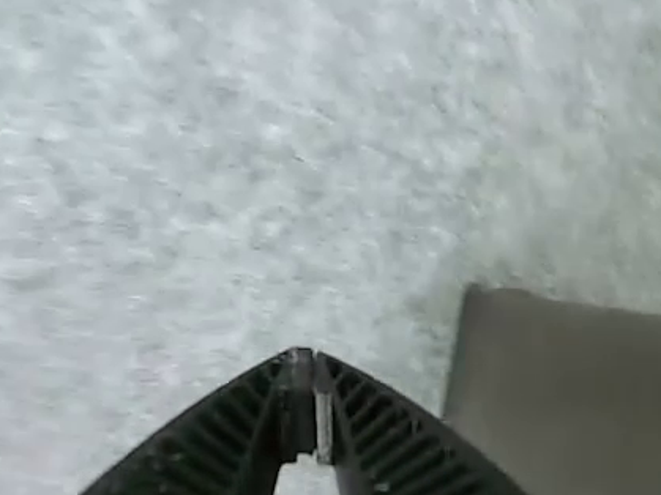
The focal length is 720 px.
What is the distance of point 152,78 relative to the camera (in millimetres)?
182

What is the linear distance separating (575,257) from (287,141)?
3.17 inches

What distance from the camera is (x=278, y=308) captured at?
0.181 meters

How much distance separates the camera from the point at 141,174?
0.181 meters

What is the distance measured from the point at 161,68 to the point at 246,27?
2.4 cm

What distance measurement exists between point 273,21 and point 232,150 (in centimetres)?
3.5

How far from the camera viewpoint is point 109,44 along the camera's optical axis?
0.181m

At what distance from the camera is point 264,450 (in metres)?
0.108

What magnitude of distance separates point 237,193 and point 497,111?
0.233 ft

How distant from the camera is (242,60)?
0.601 ft

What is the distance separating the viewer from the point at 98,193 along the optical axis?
0.590ft

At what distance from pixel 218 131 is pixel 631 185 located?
0.357 ft

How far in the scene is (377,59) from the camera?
18.6 cm

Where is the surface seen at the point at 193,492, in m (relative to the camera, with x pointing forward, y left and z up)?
(0.092, 0.017, -0.031)

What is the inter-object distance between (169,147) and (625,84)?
4.73 inches

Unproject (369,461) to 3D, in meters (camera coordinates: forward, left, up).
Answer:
(0.098, -0.005, -0.029)

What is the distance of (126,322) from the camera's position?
0.588 ft

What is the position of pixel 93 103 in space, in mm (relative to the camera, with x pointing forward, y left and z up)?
(181, 59, 36)
